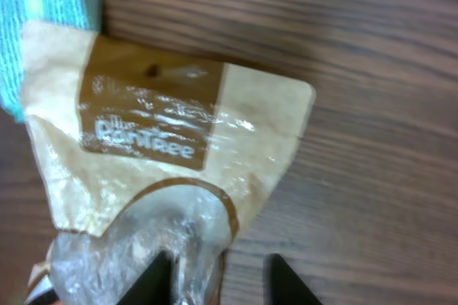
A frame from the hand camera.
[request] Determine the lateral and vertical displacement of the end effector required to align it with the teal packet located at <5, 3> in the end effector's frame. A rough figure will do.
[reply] left by 118 millimeters, then up by 76 millimeters
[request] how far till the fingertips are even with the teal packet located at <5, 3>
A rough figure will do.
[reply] 106 millimeters
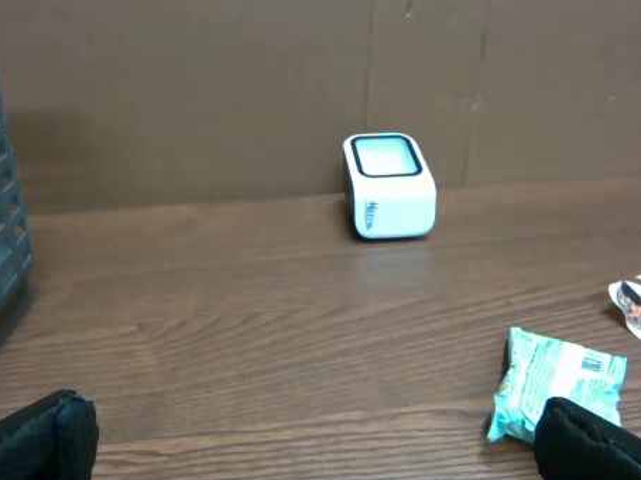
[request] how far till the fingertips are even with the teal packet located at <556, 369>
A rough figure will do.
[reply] 166 millimeters
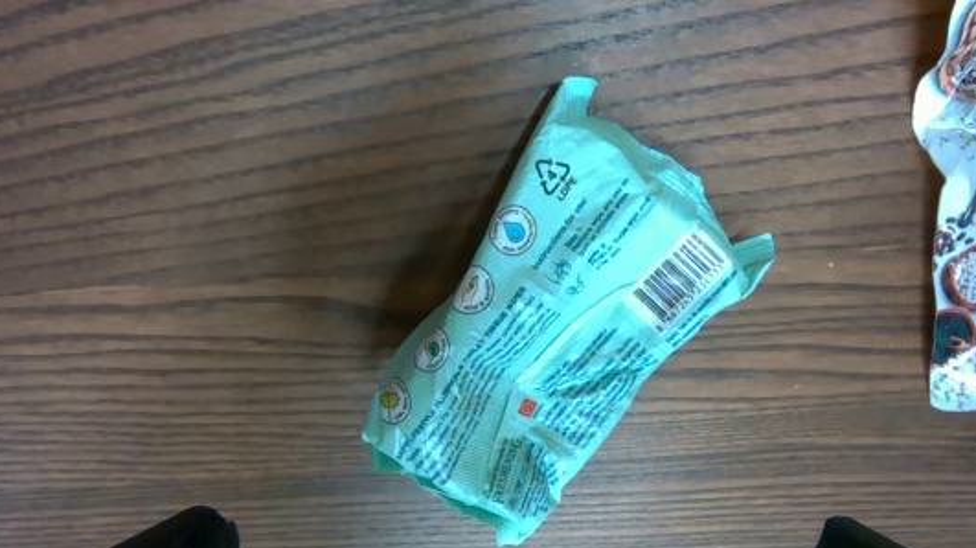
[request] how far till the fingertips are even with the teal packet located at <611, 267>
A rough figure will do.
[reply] 83 millimeters
